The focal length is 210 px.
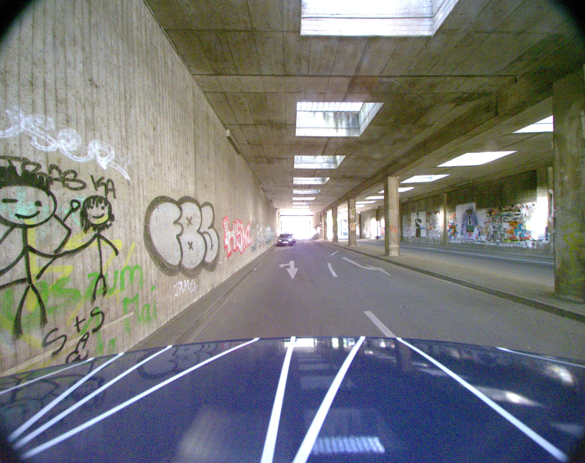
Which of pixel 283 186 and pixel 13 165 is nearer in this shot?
pixel 13 165

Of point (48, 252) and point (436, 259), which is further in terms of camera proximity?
point (436, 259)

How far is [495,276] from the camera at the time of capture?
263 inches

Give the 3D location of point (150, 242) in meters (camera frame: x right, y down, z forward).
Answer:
(-2.16, 0.12, 3.11)

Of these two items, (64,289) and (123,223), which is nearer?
(64,289)

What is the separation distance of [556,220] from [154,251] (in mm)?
7111

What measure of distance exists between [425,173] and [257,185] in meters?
10.1

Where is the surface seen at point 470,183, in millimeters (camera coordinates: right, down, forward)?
(12914, -3711, 15041)

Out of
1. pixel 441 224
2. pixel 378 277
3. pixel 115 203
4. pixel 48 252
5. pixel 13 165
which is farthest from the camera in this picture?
pixel 441 224

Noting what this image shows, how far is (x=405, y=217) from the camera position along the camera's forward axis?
24.2 meters

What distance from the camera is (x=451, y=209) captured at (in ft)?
56.1

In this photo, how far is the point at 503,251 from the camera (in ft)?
42.8

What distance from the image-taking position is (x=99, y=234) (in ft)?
7.43

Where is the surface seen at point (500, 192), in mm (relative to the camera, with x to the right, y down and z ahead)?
(13177, -2603, 13105)

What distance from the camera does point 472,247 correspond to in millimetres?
15219

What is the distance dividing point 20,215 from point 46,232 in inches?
8.5

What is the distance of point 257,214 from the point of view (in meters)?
13.0

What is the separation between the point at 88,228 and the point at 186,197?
7.01ft

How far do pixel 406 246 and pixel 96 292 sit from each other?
69.0 ft

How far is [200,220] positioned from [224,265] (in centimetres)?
202

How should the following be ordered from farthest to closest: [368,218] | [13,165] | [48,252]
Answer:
[368,218] > [48,252] > [13,165]

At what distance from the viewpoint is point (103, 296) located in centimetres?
232

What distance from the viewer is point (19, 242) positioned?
1603mm
